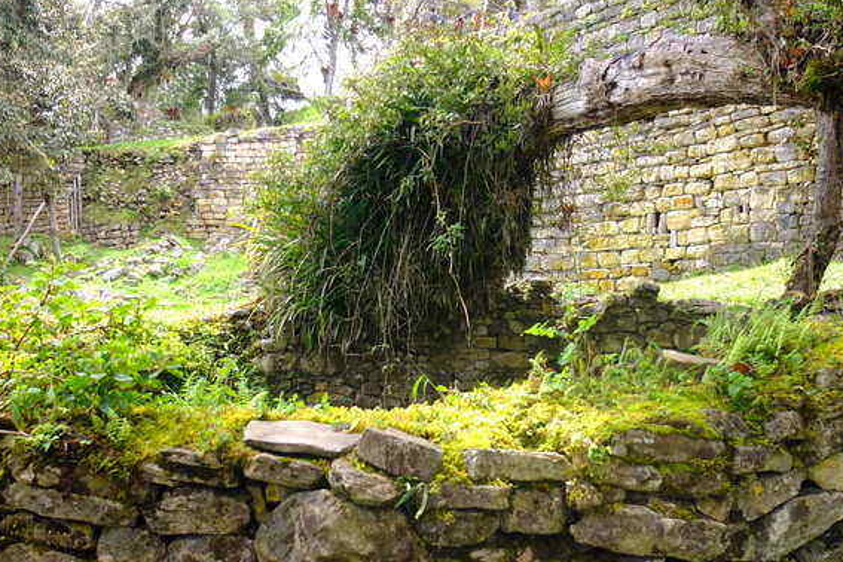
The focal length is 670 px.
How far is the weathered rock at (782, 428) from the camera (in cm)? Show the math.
Edge pixels: (764, 426), (803, 426)
Real size ≈ 12.1 cm
Size in the image = 803 - 764 = 39 px
Distance = focal length × real size / size in the image = 670 × 12.1 / 39 = 207.9 cm
